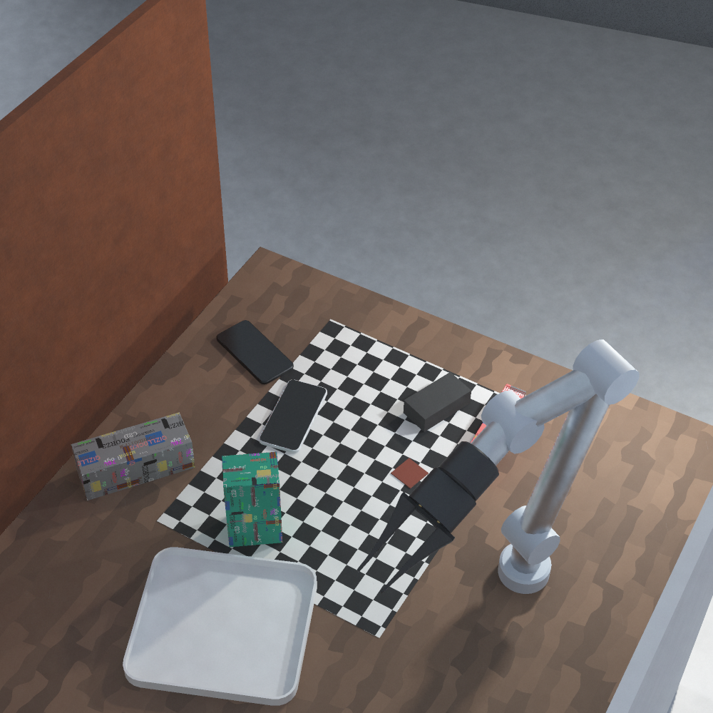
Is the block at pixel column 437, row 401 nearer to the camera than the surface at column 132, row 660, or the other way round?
surface at column 132, row 660

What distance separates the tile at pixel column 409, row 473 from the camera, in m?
2.29

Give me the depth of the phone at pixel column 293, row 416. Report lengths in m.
2.36

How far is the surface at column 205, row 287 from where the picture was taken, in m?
2.74

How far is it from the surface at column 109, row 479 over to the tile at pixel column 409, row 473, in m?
0.51

